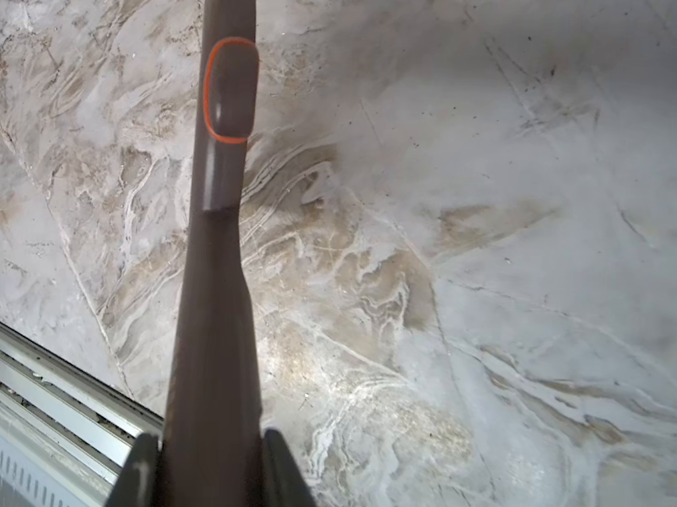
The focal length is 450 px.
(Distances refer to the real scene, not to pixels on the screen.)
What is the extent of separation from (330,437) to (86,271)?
0.236 meters

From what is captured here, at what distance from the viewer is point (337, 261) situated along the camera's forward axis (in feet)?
1.005

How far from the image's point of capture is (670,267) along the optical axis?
0.268 metres

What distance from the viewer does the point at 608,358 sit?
27.8cm

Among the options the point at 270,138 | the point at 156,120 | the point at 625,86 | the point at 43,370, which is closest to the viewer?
the point at 625,86

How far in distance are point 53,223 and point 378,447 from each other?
0.317 meters

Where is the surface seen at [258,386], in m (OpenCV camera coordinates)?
(-0.018, 0.027, 0.101)

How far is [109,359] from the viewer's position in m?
0.364

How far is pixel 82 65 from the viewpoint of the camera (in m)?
0.347

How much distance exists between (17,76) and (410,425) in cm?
44.0

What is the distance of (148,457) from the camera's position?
0.081 m

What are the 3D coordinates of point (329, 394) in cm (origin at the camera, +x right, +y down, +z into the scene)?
(-1.0, 8.5, 31.6)

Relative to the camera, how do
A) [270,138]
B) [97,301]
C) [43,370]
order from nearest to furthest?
[270,138], [97,301], [43,370]

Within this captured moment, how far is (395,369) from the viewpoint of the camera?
0.997ft

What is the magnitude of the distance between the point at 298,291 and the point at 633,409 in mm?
173

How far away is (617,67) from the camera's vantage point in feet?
0.863

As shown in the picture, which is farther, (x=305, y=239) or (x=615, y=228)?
(x=305, y=239)

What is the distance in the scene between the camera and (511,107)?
0.275 meters

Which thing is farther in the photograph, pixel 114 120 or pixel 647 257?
pixel 114 120

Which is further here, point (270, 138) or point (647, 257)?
point (270, 138)

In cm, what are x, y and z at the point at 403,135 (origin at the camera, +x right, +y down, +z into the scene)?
(3.6, -6.8, 28.9)

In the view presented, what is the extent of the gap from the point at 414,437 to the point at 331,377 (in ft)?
0.182

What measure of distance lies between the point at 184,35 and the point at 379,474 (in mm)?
316
